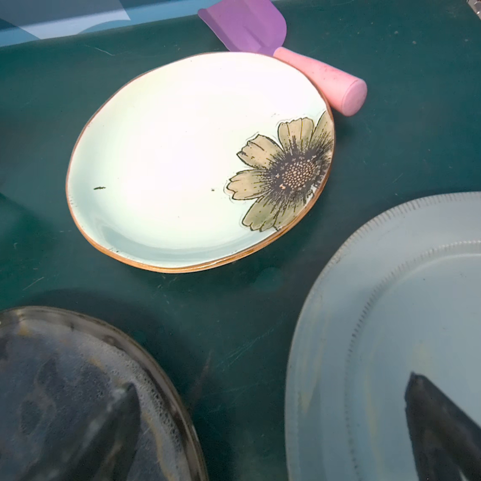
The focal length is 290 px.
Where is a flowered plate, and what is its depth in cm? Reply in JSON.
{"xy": [199, 166], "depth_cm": 22.3}
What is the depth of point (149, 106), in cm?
24.7
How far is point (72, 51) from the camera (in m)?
0.32
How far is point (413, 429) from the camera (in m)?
0.09
